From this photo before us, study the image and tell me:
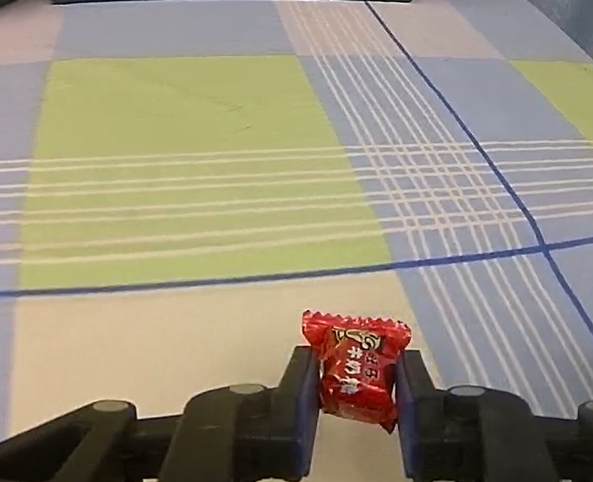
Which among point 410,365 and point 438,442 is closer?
point 438,442

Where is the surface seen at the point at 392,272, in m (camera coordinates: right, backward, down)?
(0.038, -0.246, 0.012)

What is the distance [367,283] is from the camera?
0.240m

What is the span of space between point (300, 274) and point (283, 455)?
0.485 feet

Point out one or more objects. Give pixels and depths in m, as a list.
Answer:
- checked tablecloth (176, 148): 0.288 m
- red wrapped candy (356, 370): 0.144 m

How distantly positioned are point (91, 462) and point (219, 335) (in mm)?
137

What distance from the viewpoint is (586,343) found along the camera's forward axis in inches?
8.91

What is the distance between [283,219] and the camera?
262 mm

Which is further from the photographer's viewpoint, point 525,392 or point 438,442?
point 525,392

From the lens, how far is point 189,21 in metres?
0.389

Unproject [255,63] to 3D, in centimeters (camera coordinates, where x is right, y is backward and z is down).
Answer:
(-2.5, -35.5, -10.3)

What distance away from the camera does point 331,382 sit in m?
0.141

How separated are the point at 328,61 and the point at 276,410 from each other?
0.297 meters

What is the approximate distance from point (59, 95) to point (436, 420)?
28.2 cm

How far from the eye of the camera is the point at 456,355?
0.219 meters

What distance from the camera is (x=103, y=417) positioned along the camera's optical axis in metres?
0.093

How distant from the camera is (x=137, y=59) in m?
0.346

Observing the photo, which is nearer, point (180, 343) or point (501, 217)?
point (180, 343)
